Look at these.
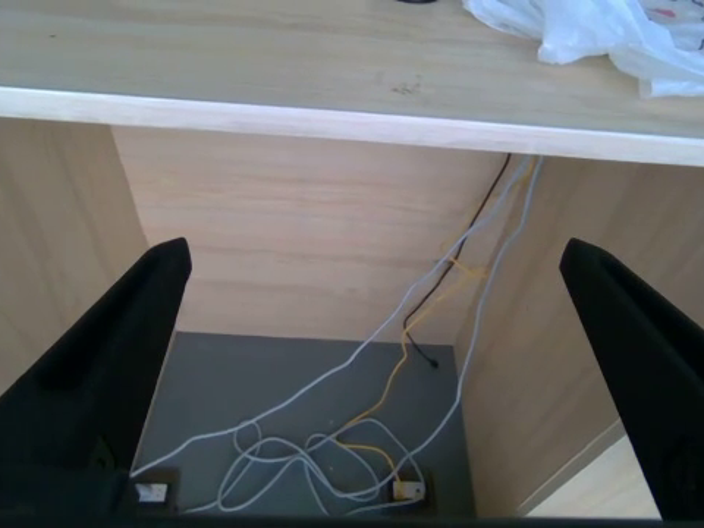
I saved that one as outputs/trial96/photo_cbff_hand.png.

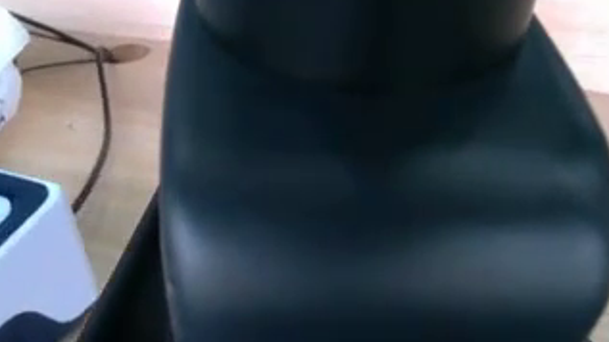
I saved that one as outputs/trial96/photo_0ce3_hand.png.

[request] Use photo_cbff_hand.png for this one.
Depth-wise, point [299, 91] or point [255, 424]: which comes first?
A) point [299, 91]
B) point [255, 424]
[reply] A
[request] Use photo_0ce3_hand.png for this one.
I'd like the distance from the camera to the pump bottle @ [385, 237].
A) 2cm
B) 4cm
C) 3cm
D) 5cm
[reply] D
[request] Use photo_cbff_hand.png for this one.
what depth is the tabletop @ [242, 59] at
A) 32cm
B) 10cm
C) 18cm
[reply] A
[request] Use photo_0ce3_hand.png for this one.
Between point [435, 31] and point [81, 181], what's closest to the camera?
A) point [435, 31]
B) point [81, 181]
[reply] A
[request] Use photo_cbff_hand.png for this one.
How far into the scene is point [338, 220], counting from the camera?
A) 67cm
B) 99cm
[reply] B
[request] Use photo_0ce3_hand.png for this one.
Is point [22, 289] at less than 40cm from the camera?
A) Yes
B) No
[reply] A
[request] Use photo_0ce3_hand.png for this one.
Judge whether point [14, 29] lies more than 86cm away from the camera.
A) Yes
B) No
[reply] B
